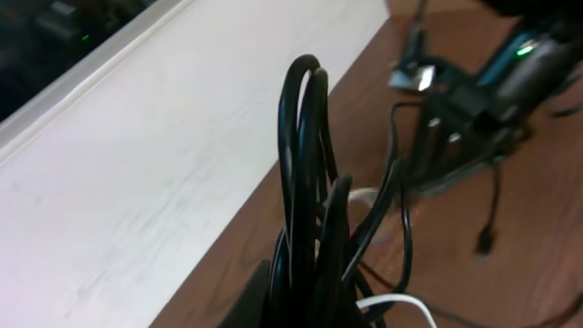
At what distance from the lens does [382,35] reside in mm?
887

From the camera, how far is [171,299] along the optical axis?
59.9 centimetres

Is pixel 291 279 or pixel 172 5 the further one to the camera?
pixel 172 5

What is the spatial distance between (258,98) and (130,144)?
266mm

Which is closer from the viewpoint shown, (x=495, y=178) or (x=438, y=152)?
(x=438, y=152)

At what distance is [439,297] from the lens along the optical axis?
402 millimetres

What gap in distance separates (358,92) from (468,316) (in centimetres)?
52.8

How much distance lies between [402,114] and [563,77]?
418mm

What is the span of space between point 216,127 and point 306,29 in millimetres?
317

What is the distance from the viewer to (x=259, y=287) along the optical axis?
7.5cm

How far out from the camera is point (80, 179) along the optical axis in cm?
46.2

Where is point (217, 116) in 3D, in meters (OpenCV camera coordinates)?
(-0.139, -0.089, 0.603)

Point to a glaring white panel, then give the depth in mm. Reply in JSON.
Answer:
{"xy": [156, 185], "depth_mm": 545}

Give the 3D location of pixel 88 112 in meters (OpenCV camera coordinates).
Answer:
(-0.288, -0.073, 0.454)

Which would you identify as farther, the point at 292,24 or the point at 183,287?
the point at 292,24

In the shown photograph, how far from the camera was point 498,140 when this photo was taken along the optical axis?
0.788ft

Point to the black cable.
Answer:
(302, 185)

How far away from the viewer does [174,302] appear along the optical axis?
1.937 feet

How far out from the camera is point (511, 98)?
232 mm
